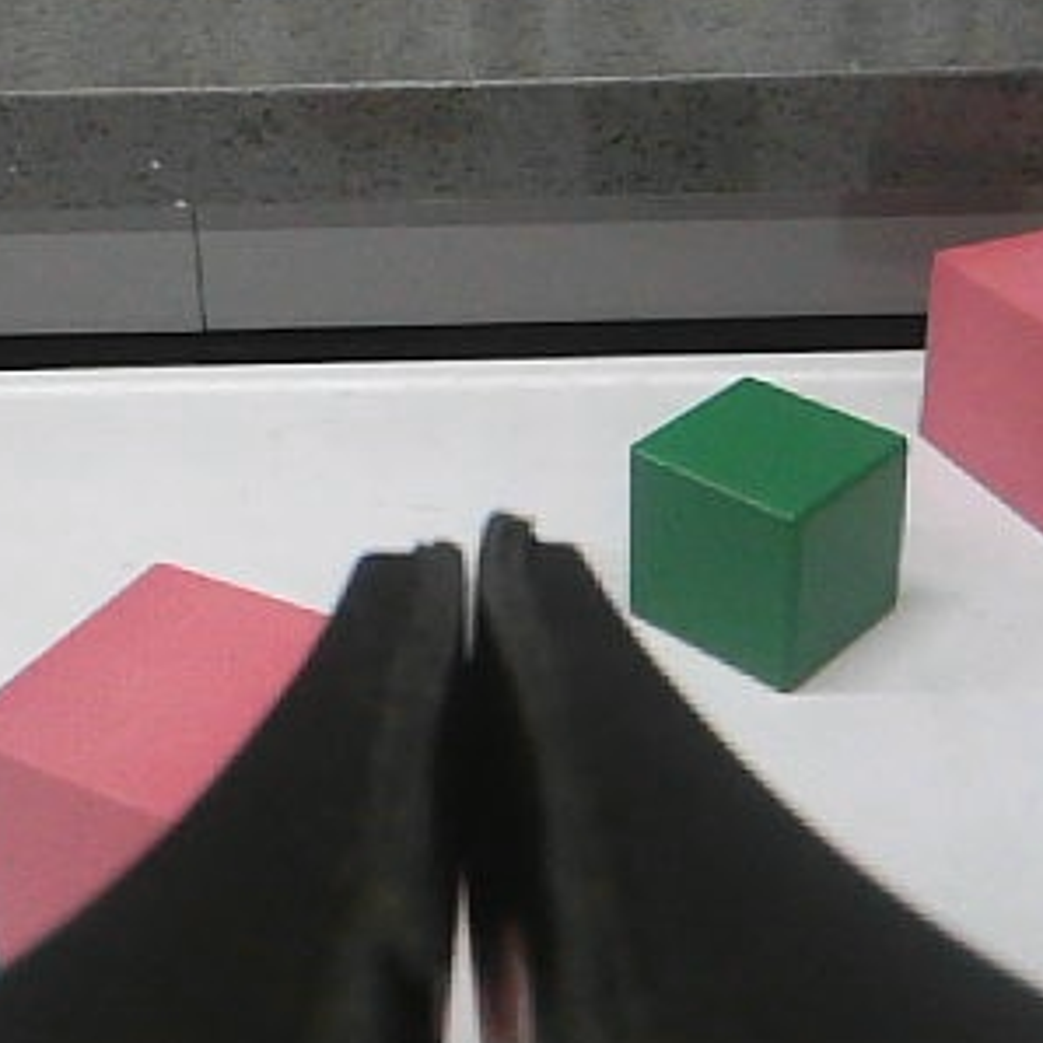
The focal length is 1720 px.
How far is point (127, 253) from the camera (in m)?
0.558
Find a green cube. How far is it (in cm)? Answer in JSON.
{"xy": [768, 495], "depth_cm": 39.4}
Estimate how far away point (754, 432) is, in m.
0.419
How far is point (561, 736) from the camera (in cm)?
8.6
